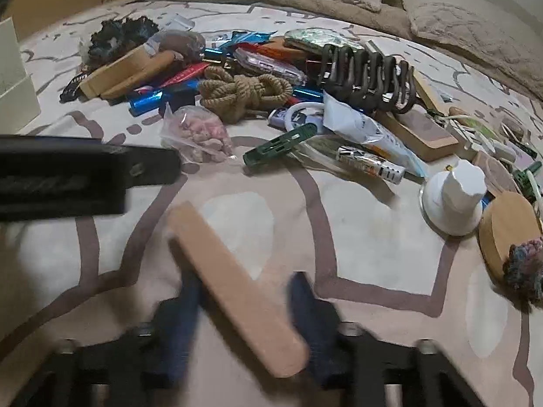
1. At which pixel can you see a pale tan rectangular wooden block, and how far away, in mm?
(235, 290), 104 mm
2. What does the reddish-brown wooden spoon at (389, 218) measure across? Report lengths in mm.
not in view
